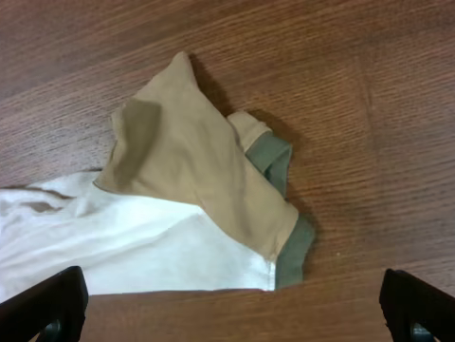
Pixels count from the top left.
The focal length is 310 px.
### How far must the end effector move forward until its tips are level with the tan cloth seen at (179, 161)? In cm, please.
Approx. 11.5 centimeters.

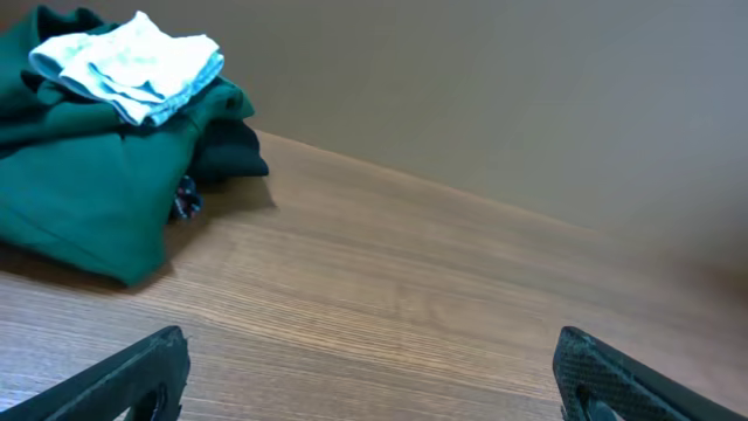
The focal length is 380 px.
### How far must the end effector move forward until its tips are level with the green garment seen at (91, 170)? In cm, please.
Approx. 19.8 centimeters.

